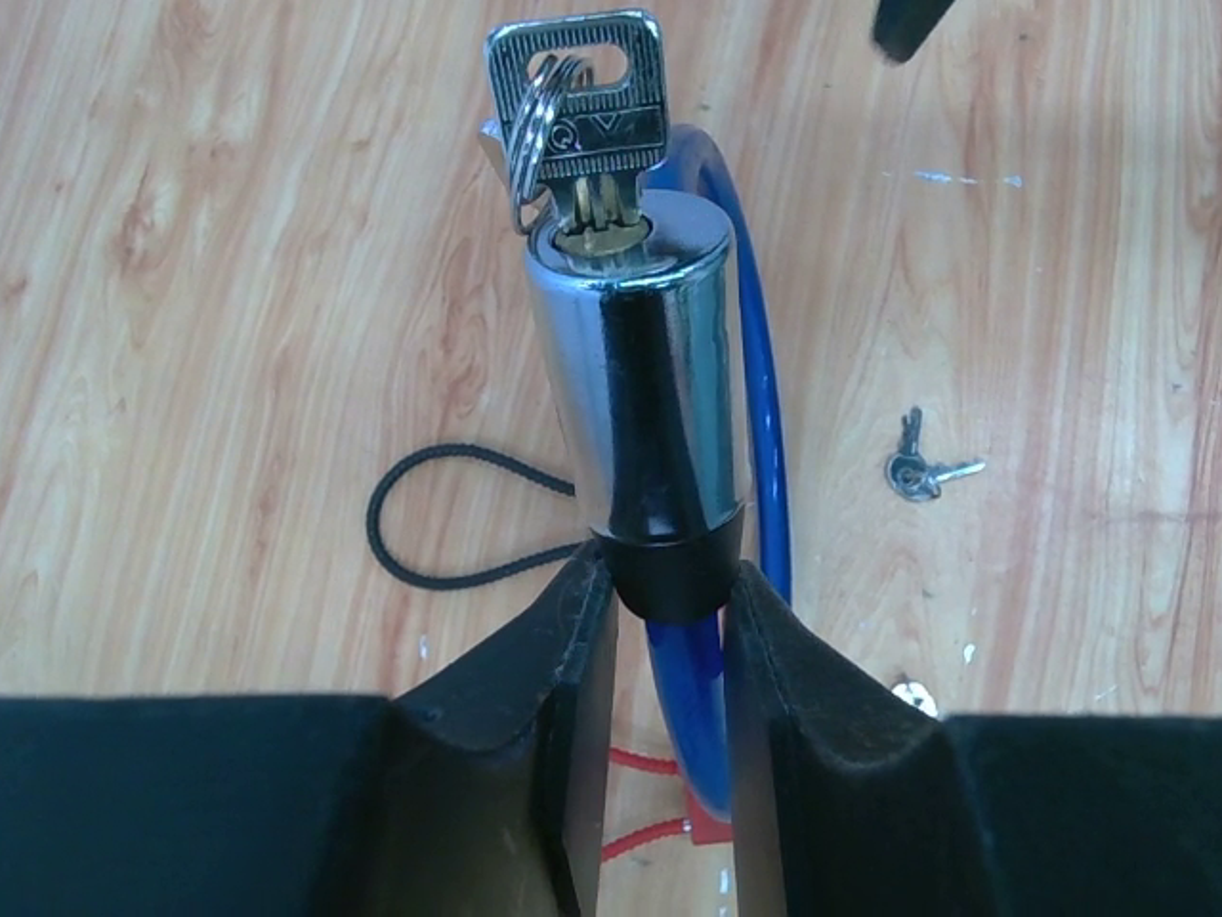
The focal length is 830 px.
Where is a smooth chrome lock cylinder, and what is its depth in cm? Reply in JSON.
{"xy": [636, 323], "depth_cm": 9.0}
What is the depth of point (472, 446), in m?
0.349
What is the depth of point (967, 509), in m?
0.316
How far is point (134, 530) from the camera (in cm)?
37.9
